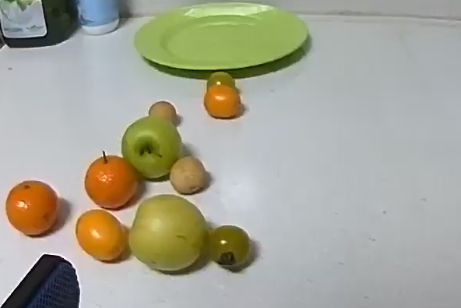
Question: What's nearer the camera in this picture, the green plate or the small orange at (33, 206)? Answer in a sentence.
Answer: Depth-wise, of the green plate and the small orange at (33, 206), the nearer is the small orange.

Question: Not the length, the width: how wide is the green apple at (150, 143), in mm? Answer in a sentence.
Answer: Measured across, the green apple at (150, 143) comes to 47 mm.

